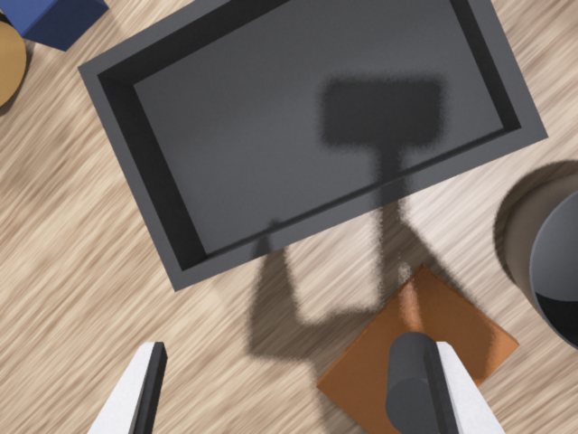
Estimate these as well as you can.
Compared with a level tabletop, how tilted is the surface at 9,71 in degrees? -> 90°
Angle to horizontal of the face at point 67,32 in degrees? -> 90°
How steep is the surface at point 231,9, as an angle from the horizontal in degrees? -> 90°
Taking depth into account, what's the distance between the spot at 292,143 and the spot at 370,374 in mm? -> 139 mm
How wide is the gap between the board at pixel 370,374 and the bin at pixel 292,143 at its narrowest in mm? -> 41 mm
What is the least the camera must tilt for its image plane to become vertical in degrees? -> 76°
